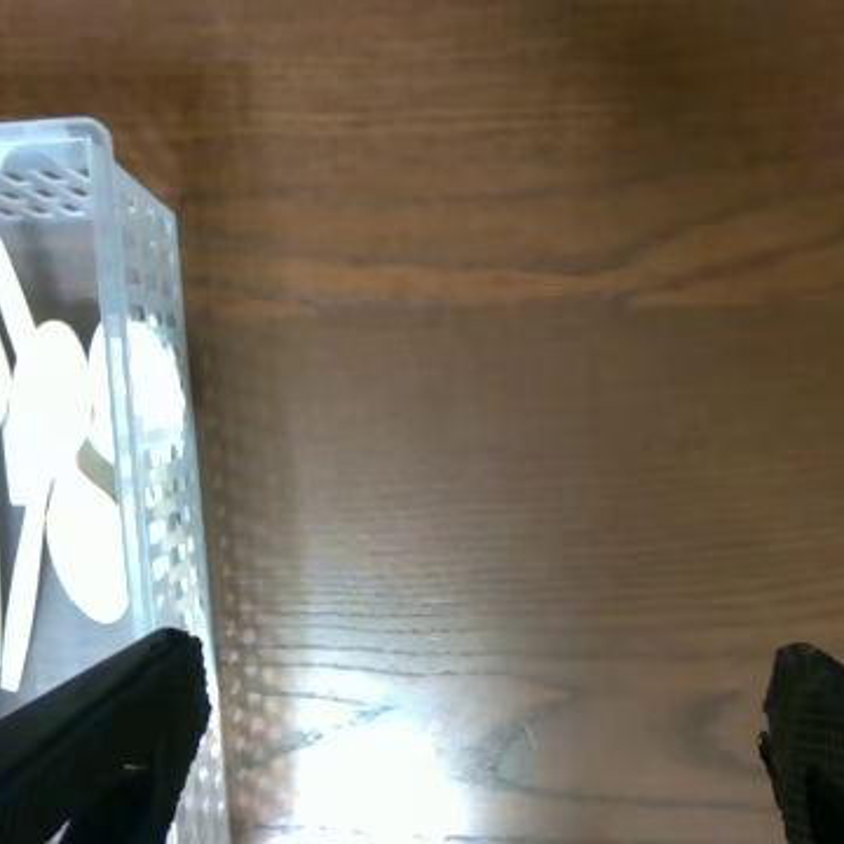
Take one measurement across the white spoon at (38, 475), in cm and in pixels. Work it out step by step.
Physical size ≈ 16.6 cm
Opposite edges: (5, 687), (63, 324)
Apparent size = √((63 − 5)² + (687 − 324)²) = 368 px
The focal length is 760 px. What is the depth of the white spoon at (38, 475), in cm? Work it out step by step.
Distance from the camera = focal length × physical size / apparent size = 760 × 16.6 / 368 = 34.3 cm
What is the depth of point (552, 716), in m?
0.35
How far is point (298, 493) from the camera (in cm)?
34.5
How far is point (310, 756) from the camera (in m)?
0.35
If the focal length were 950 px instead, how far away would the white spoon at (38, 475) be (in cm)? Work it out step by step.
Distance from the camera = focal length × physical size / apparent size = 950 × 16.6 / 368 = 42.9 cm
